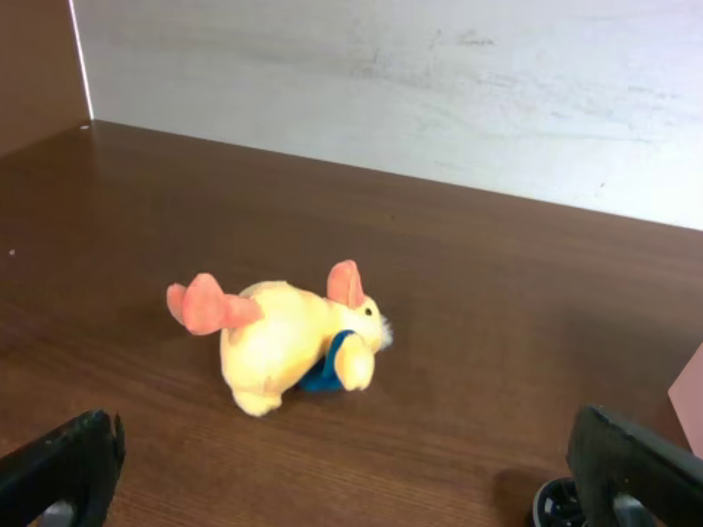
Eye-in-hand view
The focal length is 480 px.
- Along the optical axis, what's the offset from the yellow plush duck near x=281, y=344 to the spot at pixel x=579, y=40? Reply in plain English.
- The spot at pixel x=579, y=40 is 23.4 cm farther back.
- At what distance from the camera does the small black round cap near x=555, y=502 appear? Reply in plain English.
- Close to 23.8 cm.
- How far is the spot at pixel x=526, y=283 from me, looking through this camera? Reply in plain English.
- I'd say 44.3 cm.
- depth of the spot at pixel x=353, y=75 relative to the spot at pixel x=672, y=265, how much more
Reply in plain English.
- Just about 9.1 cm.
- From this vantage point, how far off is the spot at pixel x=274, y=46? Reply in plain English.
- About 59.2 cm.
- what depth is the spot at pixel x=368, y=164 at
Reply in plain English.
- Roughly 63.7 cm from the viewpoint.
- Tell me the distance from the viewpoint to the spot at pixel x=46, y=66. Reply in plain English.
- That's 62.0 cm.
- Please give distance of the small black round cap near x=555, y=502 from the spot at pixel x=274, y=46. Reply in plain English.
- Roughly 56.4 cm in a straight line.
